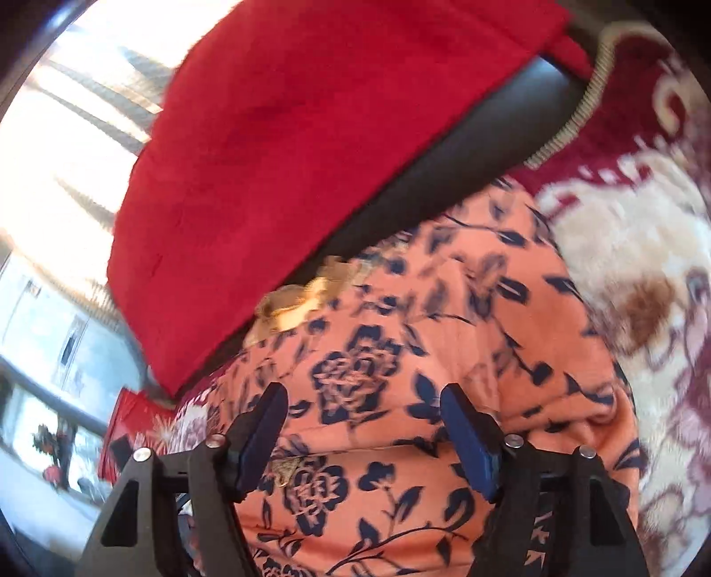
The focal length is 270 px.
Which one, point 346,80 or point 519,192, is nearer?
point 519,192

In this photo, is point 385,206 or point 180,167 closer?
point 385,206

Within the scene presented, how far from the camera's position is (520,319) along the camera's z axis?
0.141m

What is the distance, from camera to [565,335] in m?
0.115

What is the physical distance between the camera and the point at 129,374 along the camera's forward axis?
87.1cm

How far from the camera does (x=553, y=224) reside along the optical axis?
18.5 centimetres

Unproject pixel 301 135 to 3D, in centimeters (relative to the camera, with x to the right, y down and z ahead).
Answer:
(-7.8, -24.2, 31.9)

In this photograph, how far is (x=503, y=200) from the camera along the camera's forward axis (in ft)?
0.620

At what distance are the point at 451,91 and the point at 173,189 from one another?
51.9 cm

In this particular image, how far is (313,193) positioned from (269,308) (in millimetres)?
176

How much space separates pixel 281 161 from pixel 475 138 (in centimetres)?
26.5

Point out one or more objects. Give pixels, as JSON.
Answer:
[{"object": "plush blanket", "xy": [645, 266]}]

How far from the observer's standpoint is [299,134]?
319mm

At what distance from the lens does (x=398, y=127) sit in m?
0.280

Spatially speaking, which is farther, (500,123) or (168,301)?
(168,301)

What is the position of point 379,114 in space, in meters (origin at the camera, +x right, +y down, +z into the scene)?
(0.027, -0.244, 0.280)

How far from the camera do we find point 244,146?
34.8 cm

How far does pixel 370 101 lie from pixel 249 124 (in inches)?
7.54
